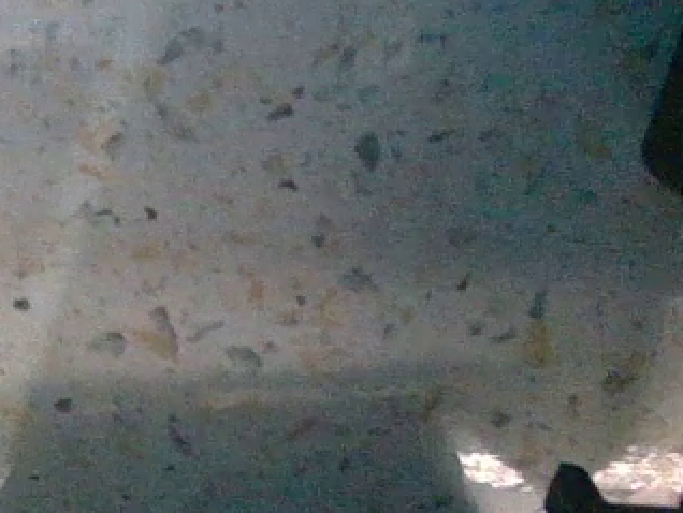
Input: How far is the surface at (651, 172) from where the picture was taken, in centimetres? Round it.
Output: 8 centimeters.
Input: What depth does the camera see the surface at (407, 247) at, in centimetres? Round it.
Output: 9 centimeters.
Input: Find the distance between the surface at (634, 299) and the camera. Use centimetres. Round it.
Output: 9 centimeters.
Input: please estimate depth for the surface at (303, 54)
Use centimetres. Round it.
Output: 8 centimeters.
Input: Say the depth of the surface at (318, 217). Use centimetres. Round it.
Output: 8 centimeters.
